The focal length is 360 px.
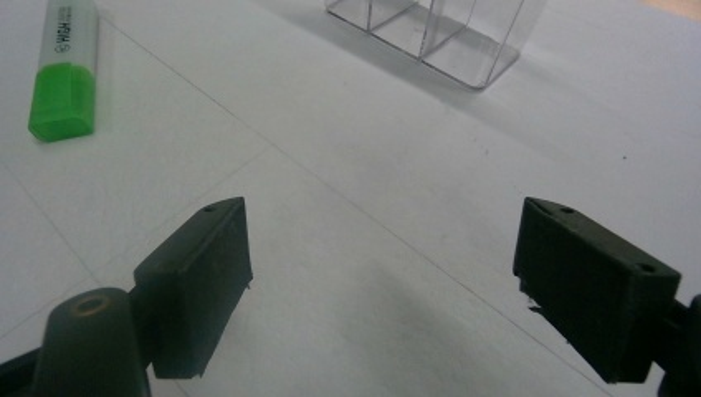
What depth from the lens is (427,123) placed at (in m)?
0.193

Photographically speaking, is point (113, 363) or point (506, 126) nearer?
point (113, 363)

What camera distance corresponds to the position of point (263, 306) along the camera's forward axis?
133 mm

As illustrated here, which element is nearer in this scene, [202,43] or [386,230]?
[386,230]

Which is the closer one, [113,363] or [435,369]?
[113,363]

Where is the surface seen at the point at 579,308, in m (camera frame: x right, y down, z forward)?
(0.048, 0.023, 0.075)

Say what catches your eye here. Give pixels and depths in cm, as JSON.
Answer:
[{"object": "organiser", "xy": [430, 32], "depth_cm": 21.2}, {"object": "highlighter", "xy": [65, 70], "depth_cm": 18.0}]

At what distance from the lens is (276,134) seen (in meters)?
0.183

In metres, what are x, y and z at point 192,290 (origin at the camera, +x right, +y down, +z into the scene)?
(-0.029, 0.017, 0.067)

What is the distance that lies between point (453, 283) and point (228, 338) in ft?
0.284

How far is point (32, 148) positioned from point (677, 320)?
0.788 feet

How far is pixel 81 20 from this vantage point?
211 mm

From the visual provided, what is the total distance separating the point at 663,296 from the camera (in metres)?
0.063

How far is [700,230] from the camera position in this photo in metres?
0.164

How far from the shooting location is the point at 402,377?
122 millimetres

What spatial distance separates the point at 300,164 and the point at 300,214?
28mm

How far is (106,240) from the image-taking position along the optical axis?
0.474 ft

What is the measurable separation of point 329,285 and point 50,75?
0.573 feet
